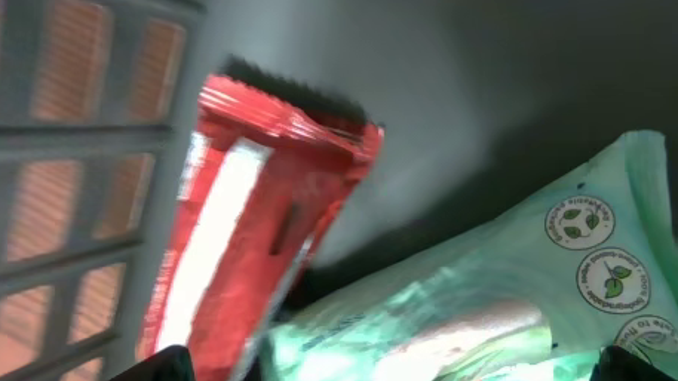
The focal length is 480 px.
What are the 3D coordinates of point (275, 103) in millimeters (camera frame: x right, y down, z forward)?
(-17, -24, 135)

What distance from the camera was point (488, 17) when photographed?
0.123 metres

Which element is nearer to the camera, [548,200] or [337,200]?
[548,200]

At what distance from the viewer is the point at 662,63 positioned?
11.0cm

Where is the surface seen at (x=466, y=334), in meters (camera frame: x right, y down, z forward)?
(0.029, 0.032, 0.105)

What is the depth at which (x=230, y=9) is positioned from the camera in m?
0.144

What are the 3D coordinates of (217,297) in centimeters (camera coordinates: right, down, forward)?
(-3.4, 3.0, 13.9)

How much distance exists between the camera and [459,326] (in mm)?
106

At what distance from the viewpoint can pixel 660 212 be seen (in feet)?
0.332

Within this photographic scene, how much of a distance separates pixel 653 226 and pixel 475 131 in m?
0.049

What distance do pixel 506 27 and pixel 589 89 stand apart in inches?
1.05

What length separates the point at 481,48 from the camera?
12.4 centimetres

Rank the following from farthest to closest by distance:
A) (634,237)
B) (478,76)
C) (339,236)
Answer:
(339,236) → (478,76) → (634,237)

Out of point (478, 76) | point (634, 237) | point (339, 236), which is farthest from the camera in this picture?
point (339, 236)

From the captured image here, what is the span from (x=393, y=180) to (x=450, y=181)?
0.016 metres

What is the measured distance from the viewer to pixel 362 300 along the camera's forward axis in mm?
122

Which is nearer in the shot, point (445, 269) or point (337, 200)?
point (445, 269)

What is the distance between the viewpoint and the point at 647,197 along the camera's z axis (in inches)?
4.03

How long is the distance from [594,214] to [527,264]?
0.75 inches

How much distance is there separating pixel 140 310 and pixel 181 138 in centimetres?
6.2

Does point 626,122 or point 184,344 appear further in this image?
point 184,344

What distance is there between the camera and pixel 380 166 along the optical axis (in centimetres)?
13.8

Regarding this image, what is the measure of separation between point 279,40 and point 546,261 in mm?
95
